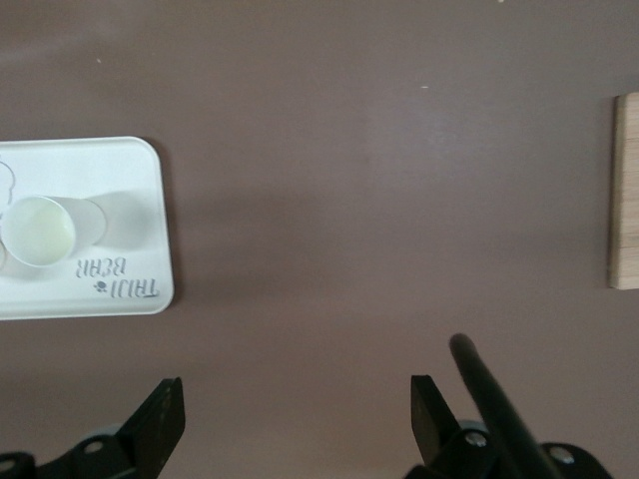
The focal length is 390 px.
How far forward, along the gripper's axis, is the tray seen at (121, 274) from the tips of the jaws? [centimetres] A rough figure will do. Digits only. 32
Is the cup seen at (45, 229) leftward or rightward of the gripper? left
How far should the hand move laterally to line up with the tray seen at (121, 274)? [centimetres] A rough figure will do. left: 24
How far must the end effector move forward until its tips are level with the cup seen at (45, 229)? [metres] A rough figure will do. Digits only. 0.29
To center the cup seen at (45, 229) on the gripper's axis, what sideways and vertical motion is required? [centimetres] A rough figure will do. left: 31 / up: 4
